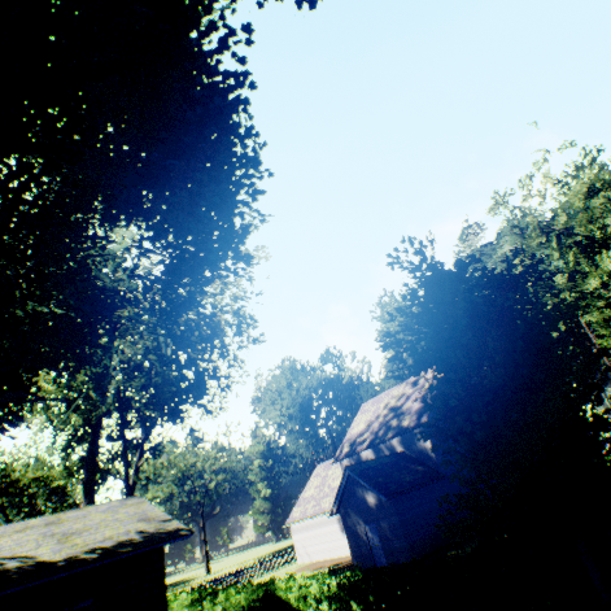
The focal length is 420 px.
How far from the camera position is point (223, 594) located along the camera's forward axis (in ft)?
70.5

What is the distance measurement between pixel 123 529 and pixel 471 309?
1401cm

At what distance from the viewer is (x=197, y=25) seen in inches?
480

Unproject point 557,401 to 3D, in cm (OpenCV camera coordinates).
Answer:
(495, 187, 799)

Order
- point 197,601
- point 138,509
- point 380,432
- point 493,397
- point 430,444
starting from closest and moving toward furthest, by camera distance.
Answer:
point 493,397
point 138,509
point 197,601
point 430,444
point 380,432

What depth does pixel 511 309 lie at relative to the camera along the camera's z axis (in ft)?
29.4

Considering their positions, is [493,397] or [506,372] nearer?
[493,397]

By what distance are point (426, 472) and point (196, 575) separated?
60.4 meters

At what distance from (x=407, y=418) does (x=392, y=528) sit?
8296 mm

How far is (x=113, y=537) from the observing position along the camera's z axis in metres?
14.8

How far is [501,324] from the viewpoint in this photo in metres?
8.72

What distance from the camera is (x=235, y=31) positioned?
1025 centimetres

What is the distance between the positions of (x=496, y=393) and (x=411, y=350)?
7.63ft

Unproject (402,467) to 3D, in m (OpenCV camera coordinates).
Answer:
(6.58, 10.71, 28.13)

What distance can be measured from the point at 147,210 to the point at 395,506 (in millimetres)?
21197

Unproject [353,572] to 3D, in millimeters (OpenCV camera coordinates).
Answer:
(1717, 9125, 14908)

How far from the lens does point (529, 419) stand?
8.51 m

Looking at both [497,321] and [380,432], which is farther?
[380,432]

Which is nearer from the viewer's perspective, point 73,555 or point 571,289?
point 73,555

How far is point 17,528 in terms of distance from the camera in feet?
55.0

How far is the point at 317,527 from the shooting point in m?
38.7

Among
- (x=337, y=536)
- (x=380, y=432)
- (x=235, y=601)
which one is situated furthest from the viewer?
(x=337, y=536)

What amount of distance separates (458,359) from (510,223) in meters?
60.2
